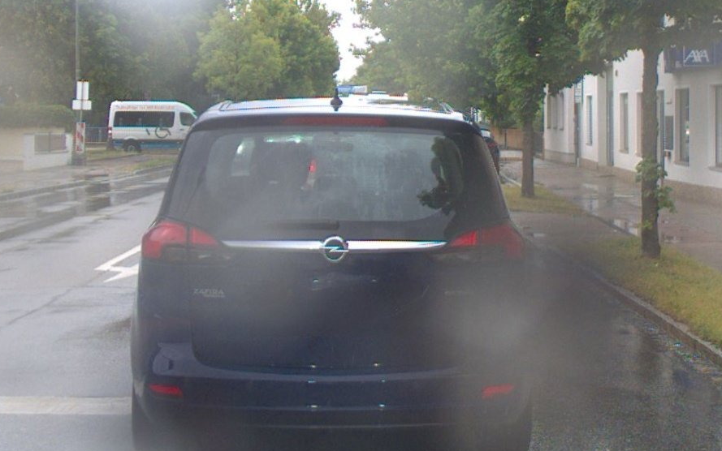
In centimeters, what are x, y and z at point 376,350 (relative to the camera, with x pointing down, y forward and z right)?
(47, 530, 6)

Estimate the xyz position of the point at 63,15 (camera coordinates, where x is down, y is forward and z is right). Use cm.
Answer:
(-810, 5297, -1202)

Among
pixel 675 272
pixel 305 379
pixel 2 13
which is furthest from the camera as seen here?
pixel 2 13

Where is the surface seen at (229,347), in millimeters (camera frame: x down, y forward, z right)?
(464, 5320, -525)

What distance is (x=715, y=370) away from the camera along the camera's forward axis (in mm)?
8562

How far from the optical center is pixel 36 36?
52.6 m

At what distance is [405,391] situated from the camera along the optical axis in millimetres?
5339

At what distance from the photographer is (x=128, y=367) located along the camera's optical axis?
5.22 meters

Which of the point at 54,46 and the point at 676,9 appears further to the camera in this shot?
the point at 54,46

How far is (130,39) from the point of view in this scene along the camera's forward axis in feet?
184

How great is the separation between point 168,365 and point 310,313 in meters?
0.61

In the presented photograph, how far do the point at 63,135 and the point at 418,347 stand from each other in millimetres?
44333

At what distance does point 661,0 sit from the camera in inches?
527

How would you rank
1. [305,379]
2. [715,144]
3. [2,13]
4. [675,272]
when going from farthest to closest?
[2,13]
[715,144]
[675,272]
[305,379]

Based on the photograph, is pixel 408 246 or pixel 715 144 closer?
pixel 408 246

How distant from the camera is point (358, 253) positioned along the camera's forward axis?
5302 millimetres

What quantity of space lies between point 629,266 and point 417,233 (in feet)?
28.1

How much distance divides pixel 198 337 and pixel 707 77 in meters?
22.8

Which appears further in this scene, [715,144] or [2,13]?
[2,13]

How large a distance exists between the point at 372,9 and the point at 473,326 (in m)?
46.8

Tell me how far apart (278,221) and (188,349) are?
23.6 inches

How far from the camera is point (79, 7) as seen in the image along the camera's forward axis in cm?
5370

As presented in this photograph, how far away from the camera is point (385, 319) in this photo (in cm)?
535
